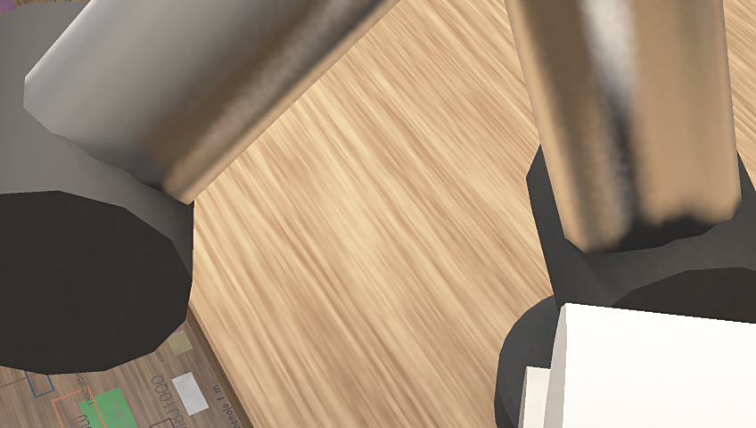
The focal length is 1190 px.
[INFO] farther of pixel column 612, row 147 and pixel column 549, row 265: pixel column 549, row 265
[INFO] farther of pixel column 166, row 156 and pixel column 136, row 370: pixel column 136, row 370
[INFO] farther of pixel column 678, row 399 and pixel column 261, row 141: pixel column 261, row 141
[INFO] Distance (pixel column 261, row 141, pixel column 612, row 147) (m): 0.375
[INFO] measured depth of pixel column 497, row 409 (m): 0.606
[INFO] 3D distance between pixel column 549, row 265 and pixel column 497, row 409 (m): 0.112
